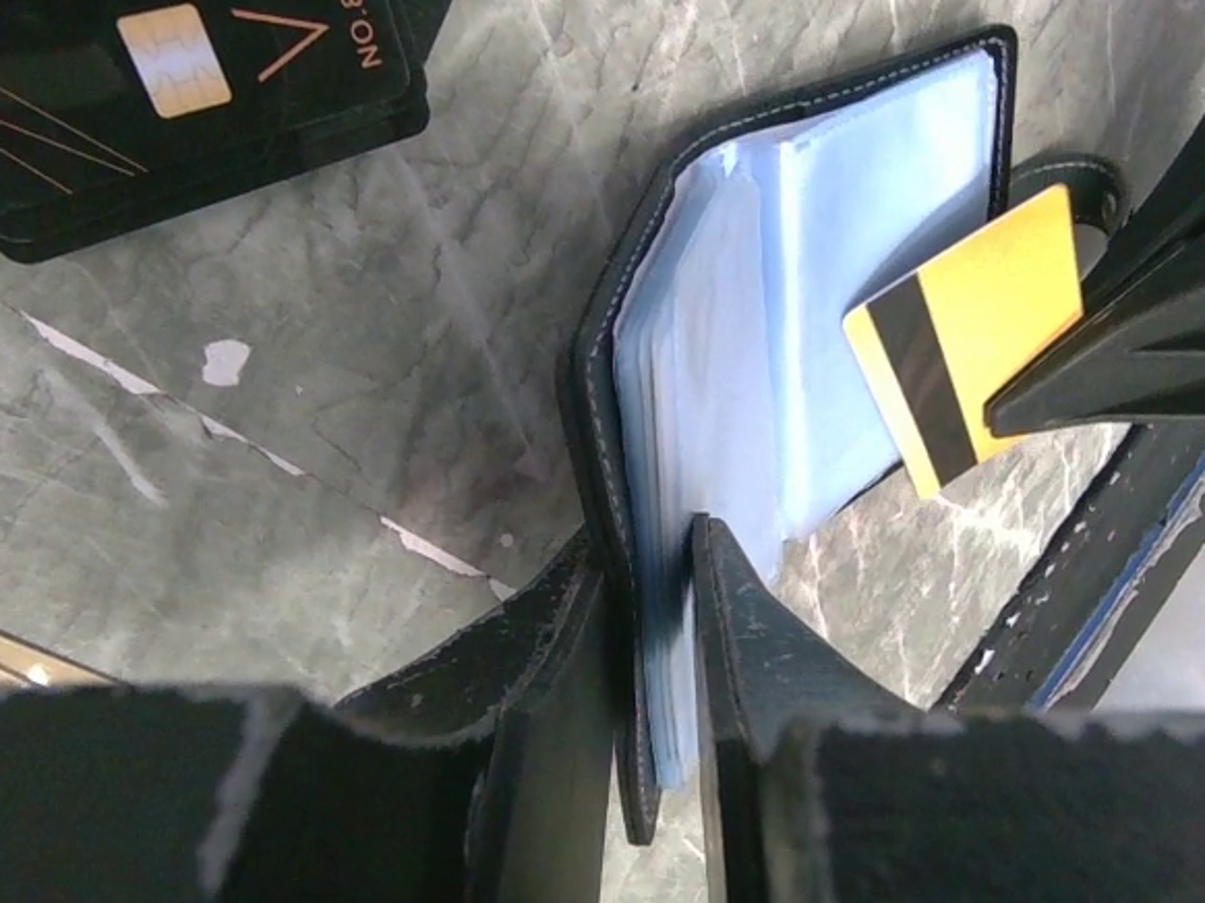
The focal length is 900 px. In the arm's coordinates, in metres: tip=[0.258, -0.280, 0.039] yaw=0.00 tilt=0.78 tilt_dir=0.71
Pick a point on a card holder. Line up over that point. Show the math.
Card holder: at (841, 175)
Going straight down, the gripper lands at: (568, 467)
Gap right in the picture ≈ 0.057 m
Gap up in the picture ≈ 0.052 m
Picture right, in the arm's axes = (cos(yaw), sin(yaw)) = (cos(0.00), sin(0.00)) = (1.000, 0.000)
Picture up, in the arm's axes = (-sin(yaw), cos(yaw)) = (0.000, 1.000)
Move = gap right * picture right + gap up * picture up = 0.057 * (1.000, 0.000) + 0.052 * (0.000, 1.000) = (0.057, 0.052) m
Goal = tip + move = (0.258, -0.280) + (0.057, 0.052) = (0.315, -0.228) m
Distance to move = sqrt(0.057^2 + 0.052^2) = 0.077 m
Lined up before moving (within 0.02 m)? 0.077 >= 0.02, so no
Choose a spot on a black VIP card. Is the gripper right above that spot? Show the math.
Black VIP card: at (114, 71)
Going straight down, the gripper lands at: (568, 467)
Gap right in the picture ≈ -0.062 m
Gap up in the picture ≈ 0.072 m
Picture right, in the arm's axes = (cos(yaw), sin(yaw)) = (cos(0.00), sin(0.00)) = (1.000, 0.000)
Picture up, in the arm's axes = (-sin(yaw), cos(yaw)) = (0.000, 1.000)
Move = gap right * picture right + gap up * picture up = -0.062 * (1.000, 0.000) + 0.072 * (0.000, 1.000) = (-0.062, 0.072) m
Goal = tip + move = (0.258, -0.280) + (-0.062, 0.072) = (0.196, -0.208) m
Distance to move = sqrt((-0.062)^2 + 0.072^2) = 0.095 m
Lined up (within 0.02 m)? 0.095 >= 0.02, so no
